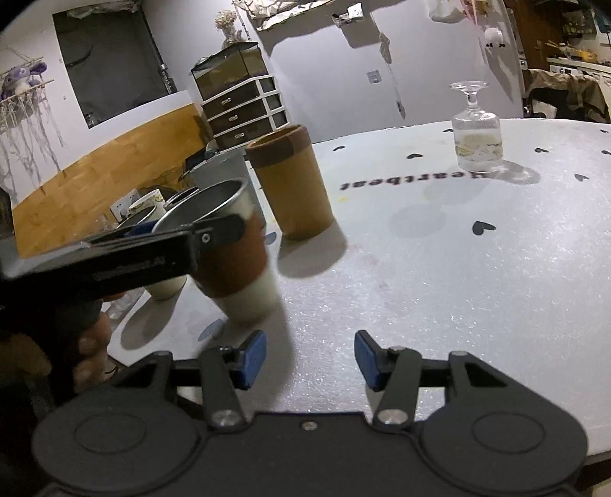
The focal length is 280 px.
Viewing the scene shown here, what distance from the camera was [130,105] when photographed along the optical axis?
43.27 inches

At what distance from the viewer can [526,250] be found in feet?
0.650

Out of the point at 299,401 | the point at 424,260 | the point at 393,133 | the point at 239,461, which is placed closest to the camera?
the point at 239,461

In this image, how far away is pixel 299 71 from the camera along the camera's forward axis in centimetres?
113.1

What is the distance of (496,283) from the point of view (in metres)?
0.187

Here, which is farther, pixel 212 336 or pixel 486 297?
pixel 212 336

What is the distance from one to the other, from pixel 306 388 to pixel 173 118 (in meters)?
1.622

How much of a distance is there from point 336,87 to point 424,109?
416mm

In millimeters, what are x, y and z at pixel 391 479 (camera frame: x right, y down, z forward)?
(15, 39, 40)

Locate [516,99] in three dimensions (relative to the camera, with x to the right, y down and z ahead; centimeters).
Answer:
(88.9, -72.4, 83.3)

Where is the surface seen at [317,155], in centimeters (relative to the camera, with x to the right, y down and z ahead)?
(1.3, -26.3, 63.9)

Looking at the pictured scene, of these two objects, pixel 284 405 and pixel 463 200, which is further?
pixel 463 200

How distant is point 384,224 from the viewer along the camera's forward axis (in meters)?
0.306

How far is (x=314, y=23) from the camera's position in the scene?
938mm

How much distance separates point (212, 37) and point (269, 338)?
5.310 ft

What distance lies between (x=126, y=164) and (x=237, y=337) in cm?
127.6

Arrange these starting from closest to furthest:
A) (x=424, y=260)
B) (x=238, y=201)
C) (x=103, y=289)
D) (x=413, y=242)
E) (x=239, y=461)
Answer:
(x=239, y=461)
(x=103, y=289)
(x=238, y=201)
(x=424, y=260)
(x=413, y=242)

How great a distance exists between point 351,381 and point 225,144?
53.99 inches

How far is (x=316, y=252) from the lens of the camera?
0.306m

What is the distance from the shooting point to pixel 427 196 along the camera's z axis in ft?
1.064

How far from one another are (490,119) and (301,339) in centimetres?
36.5

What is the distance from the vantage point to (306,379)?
184mm
